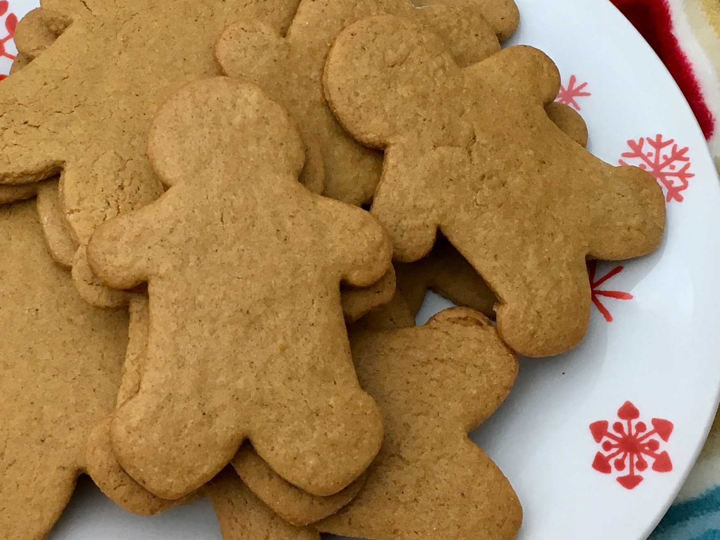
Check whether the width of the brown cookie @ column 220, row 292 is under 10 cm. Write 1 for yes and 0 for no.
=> 1
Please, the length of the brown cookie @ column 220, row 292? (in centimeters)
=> ~9.9 cm
